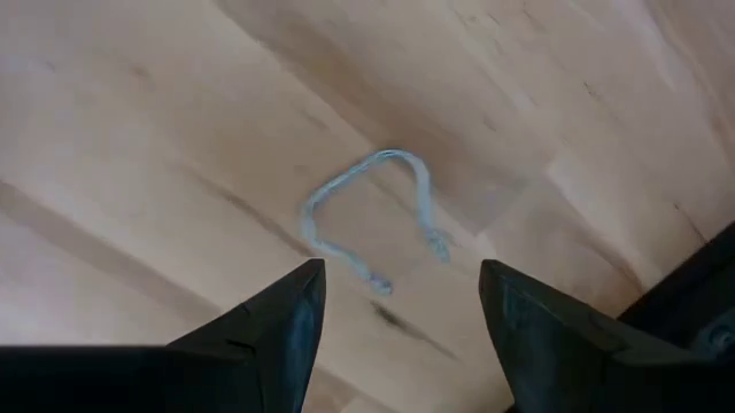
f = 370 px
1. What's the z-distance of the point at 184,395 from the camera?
3.8 cm
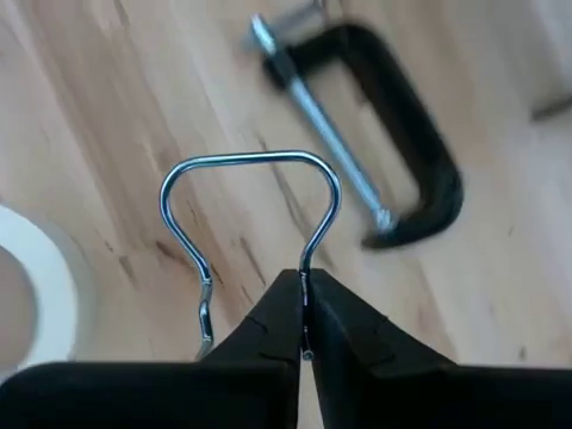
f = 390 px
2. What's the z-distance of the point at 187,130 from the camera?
23.5 cm
